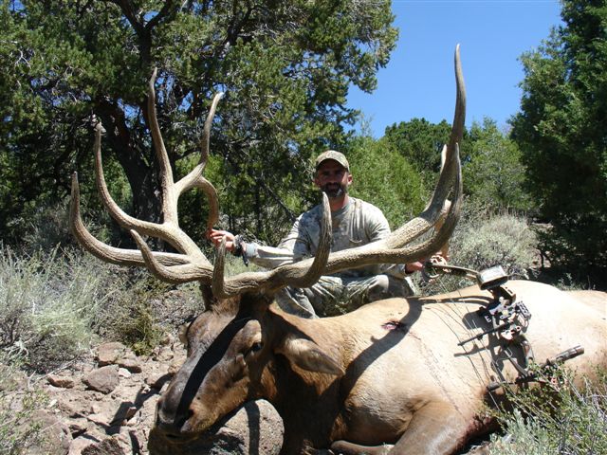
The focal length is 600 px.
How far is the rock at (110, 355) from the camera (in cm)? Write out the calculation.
Endpoints: (95, 353), (124, 353)
Real size ≈ 25.8 cm
Apparent size = 124 − 95 = 29 px
Depth = focal length × real size ÷ apparent size = 600 × 25.8 ÷ 29 = 533.8 cm
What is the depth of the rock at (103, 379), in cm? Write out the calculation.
Endpoints: (82, 379), (119, 379)
Real size ≈ 30.5 cm
Apparent size = 119 − 82 = 37 px
Depth = focal length × real size ÷ apparent size = 600 × 30.5 ÷ 37 = 494.6 cm
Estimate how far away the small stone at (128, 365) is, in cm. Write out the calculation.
Endpoints: (116, 363), (141, 366)
Real size ≈ 22.3 cm
Apparent size = √((141 − 116)² + (366 − 363)²) = 25 px
Depth = focal length × real size ÷ apparent size = 600 × 22.3 ÷ 25 = 535.2 cm
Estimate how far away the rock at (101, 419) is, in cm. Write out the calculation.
Endpoints: (86, 416), (110, 424)
Real size ≈ 18.2 cm
Apparent size = √((110 − 86)² + (424 − 416)²) = 25 px
Depth = focal length × real size ÷ apparent size = 600 × 18.2 ÷ 25 = 436.8 cm
